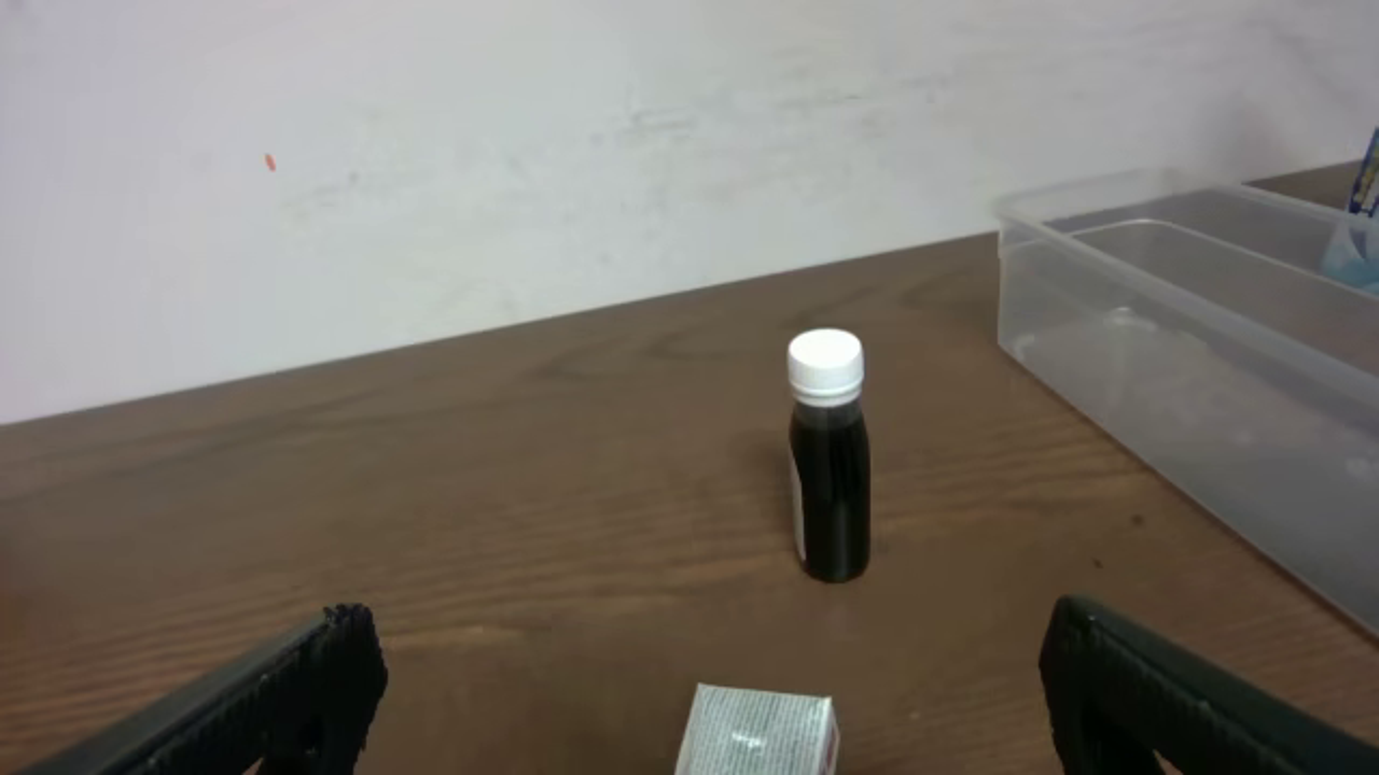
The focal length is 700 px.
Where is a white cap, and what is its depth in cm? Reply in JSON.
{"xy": [826, 347], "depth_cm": 27.9}
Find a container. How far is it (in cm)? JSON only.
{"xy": [1179, 321], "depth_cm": 31.0}
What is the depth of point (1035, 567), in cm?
31.4
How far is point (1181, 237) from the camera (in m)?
0.430
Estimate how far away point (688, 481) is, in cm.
40.0
